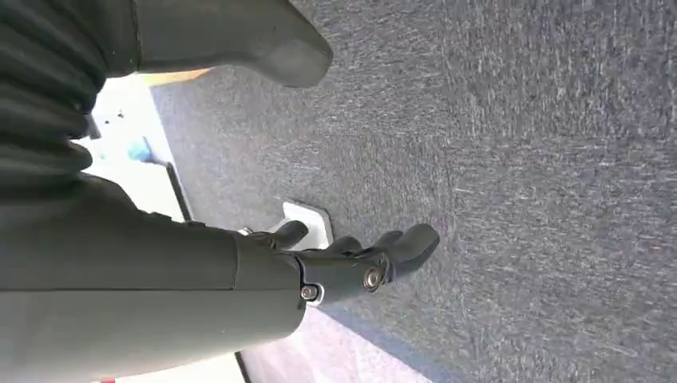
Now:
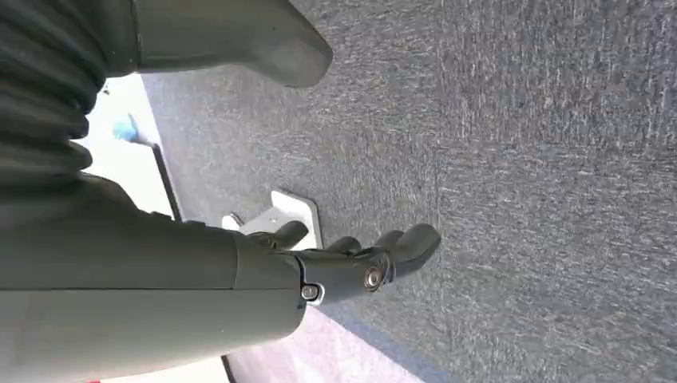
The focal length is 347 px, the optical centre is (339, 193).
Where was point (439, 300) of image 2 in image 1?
[459, 305]
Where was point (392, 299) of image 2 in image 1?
[410, 306]
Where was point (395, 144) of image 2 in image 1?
[404, 147]
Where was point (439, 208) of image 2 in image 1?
[453, 210]
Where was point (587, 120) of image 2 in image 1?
[604, 108]
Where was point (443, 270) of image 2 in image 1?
[462, 273]
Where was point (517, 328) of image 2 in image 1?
[544, 331]
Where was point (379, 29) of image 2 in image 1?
[381, 32]
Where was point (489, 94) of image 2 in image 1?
[498, 89]
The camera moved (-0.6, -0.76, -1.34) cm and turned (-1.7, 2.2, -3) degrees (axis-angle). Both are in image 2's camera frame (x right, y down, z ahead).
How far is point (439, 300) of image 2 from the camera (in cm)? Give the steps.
In image 1: (459, 305)
Lens distortion: small
Without the rotation = (459, 305) rotated by (1.7, -2.2, 3) degrees = (438, 298)
Shift in y = 298 − 300 = -2 px, too small to triangulate
Estimated depth ≈ 94.9 cm
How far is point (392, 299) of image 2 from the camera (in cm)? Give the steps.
In image 1: (410, 306)
Lens distortion: small
Without the rotation = (410, 306) rotated by (1.7, -2.2, 3) degrees = (390, 297)
Shift in x = 390 − 392 = -2 px, too small to triangulate
Estimated depth ≈ 110.8 cm
